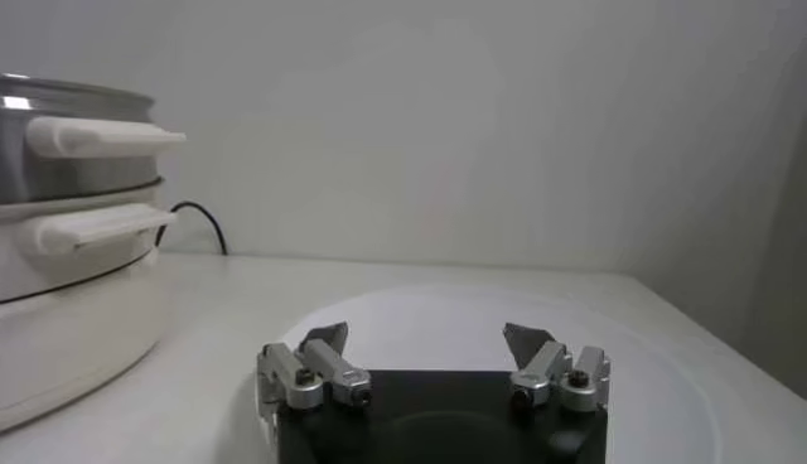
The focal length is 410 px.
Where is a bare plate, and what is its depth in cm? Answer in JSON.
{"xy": [478, 309], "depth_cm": 44.4}
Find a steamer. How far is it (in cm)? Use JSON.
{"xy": [63, 139], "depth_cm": 24.9}
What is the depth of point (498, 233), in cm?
63.4
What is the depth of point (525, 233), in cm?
63.2
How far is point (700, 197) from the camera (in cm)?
60.6
